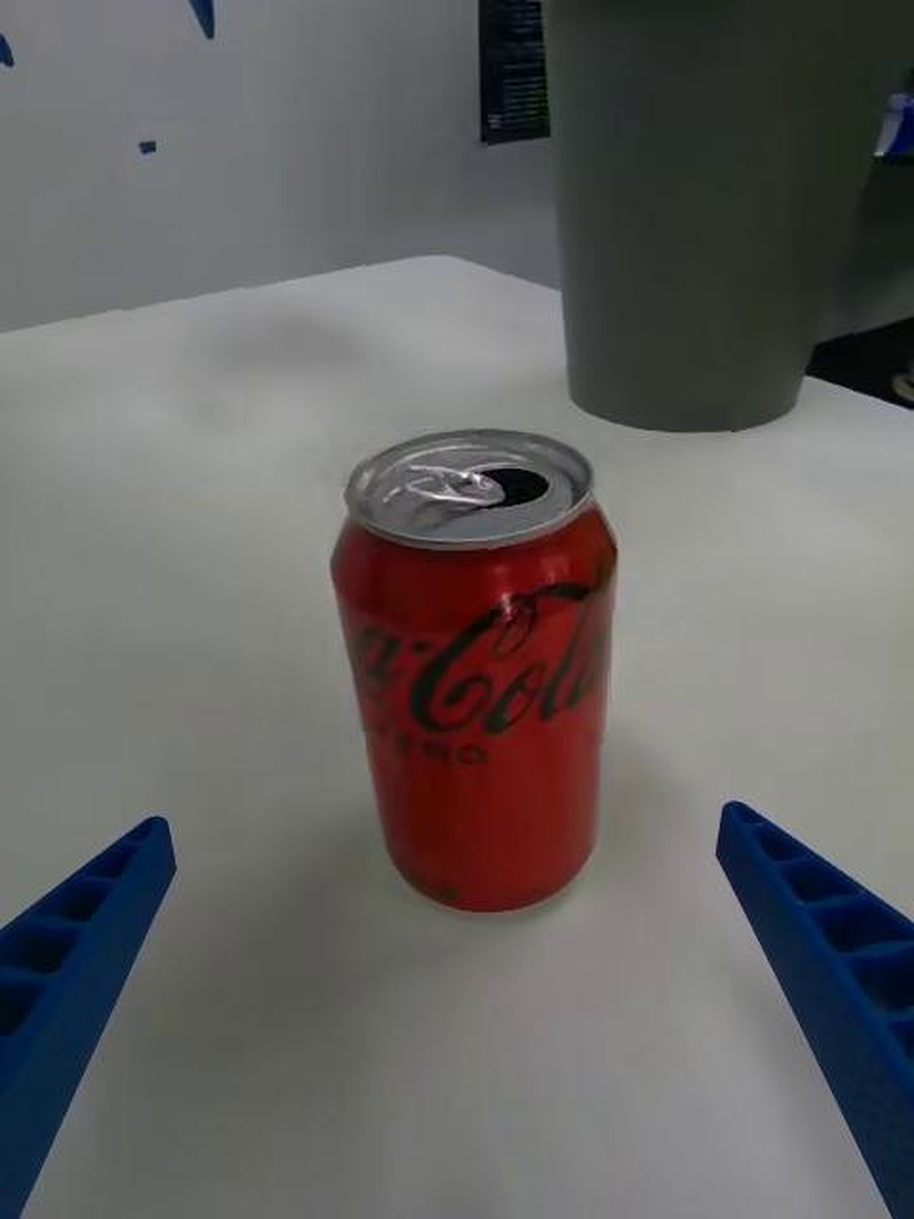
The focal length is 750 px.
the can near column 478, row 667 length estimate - 13.2 cm
